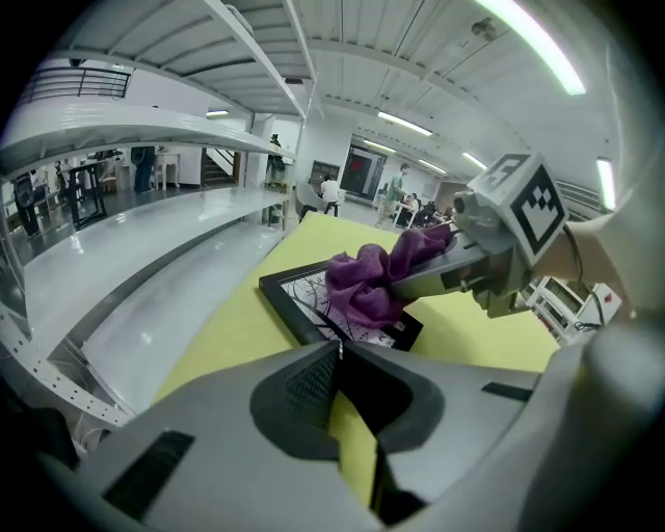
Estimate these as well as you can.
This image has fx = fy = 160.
what is distance of the surface at x=293, y=291 to the camera
Report lengths in cm. Round it. Answer in JSON.
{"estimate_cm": 17}
depth from camera for the surface at x=237, y=240
Report lengths in cm. Round it. Answer in JSON.
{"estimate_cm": 137}
In three-dimensional space, how far apart are the surface at x=237, y=240 and the cloth seen at x=371, y=283? Report lengths in cm. Round it. Answer in JSON.
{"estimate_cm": 159}
What's the range from the camera to the cloth seen at x=371, y=283? Report lengths in cm. Round it. Answer in JSON.
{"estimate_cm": 15}
